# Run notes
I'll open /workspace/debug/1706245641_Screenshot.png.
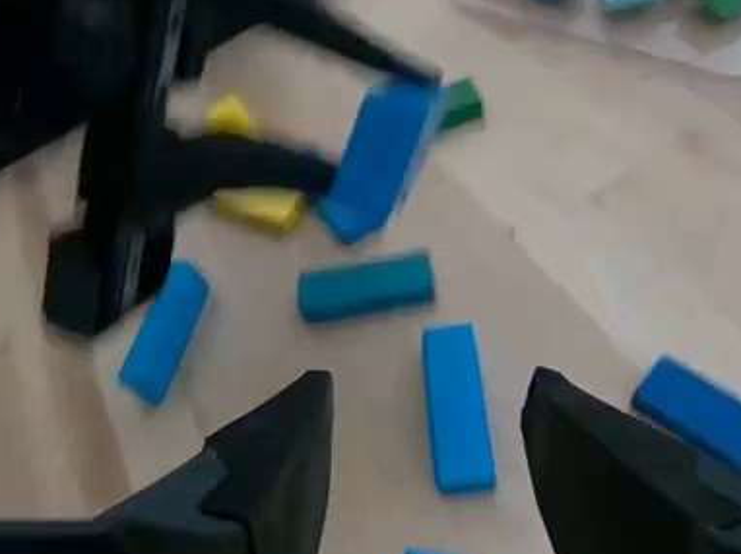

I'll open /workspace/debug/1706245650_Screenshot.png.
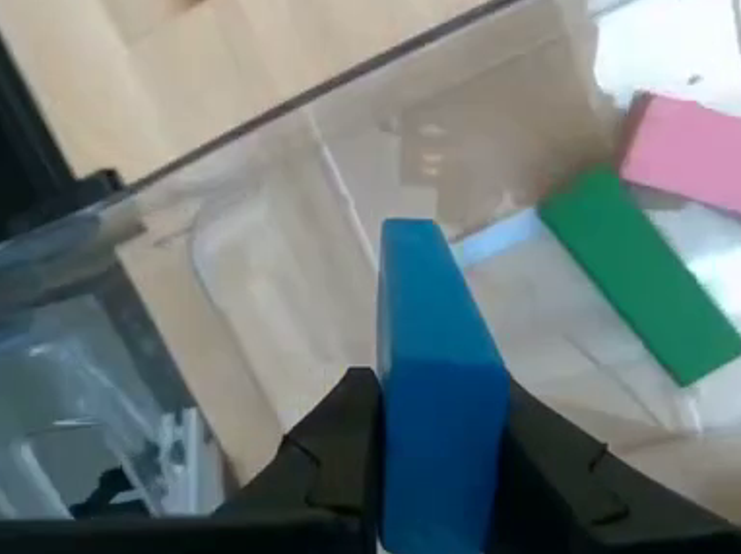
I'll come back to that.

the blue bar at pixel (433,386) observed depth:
7.9 centimeters.
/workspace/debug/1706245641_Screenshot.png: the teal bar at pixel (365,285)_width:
2.8 centimeters.
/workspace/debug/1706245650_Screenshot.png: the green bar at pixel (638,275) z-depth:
19.1 centimeters.
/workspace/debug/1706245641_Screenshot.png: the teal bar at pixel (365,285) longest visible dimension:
7.3 centimeters.
